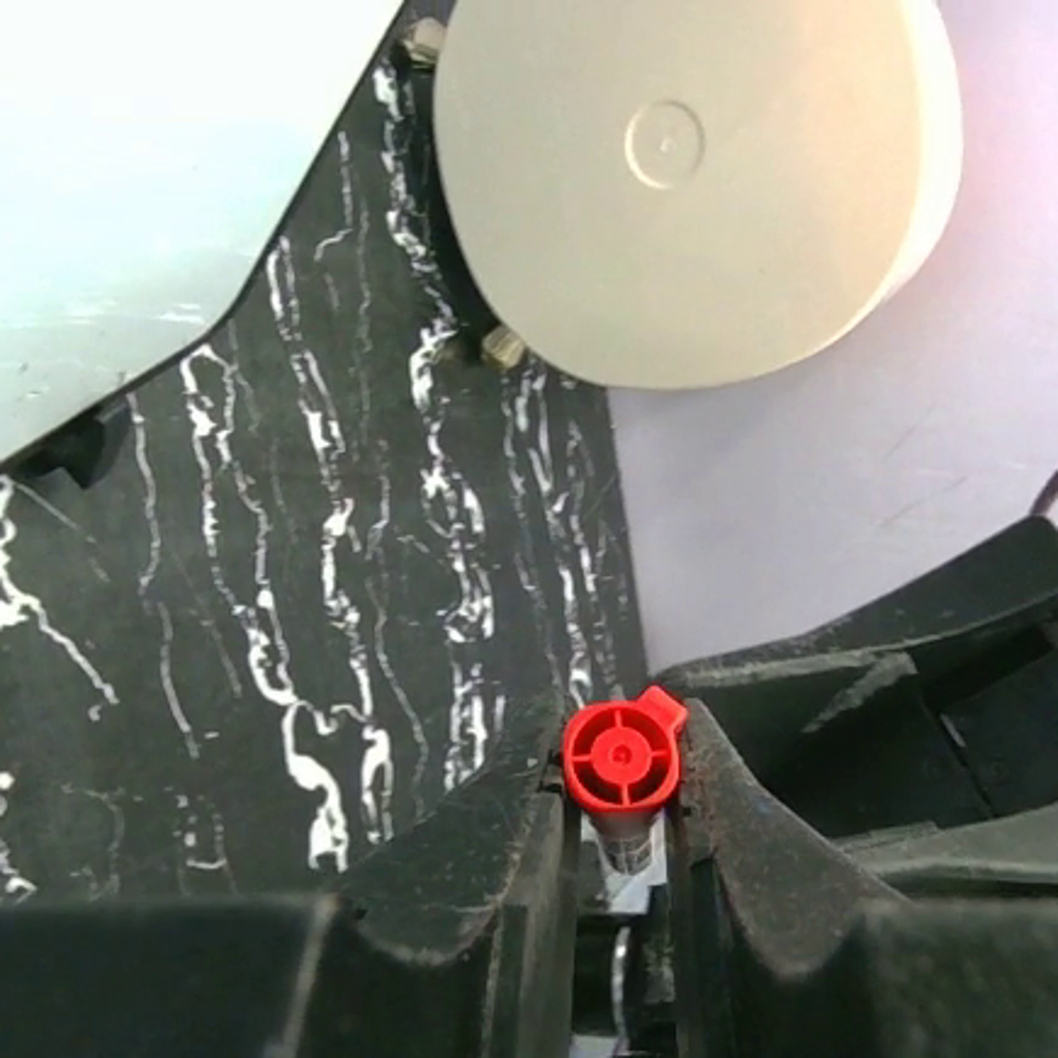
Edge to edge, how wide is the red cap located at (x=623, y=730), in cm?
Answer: That'd be about 1.3 cm.
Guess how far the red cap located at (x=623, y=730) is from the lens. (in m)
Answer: The red cap located at (x=623, y=730) sits about 0.116 m away.
